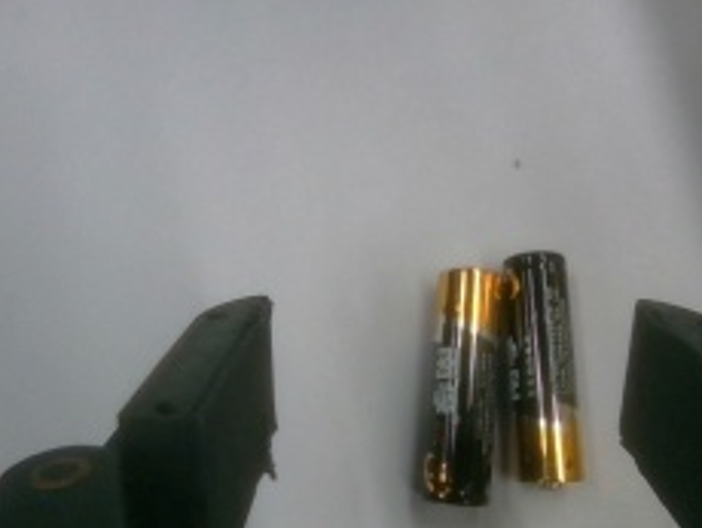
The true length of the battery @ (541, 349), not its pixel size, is 0.048 metres.
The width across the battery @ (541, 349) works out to 0.012 metres.
